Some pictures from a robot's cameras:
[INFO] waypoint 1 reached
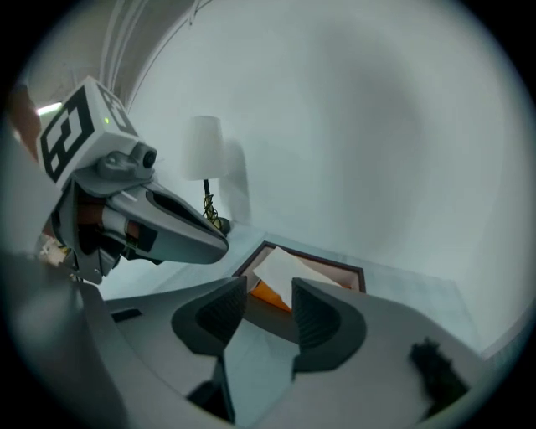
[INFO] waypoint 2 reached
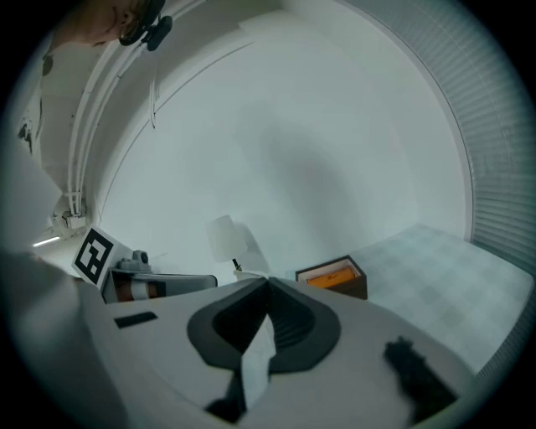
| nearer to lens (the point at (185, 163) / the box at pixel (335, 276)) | The box at pixel (335, 276). |
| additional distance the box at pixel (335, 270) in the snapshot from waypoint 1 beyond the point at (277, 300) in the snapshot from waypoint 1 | 52 mm. |
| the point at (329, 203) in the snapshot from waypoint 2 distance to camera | 520 mm. |
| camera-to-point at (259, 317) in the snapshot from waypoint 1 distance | 173 mm. |
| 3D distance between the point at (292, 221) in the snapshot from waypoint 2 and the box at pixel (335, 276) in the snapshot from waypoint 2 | 290 mm. |
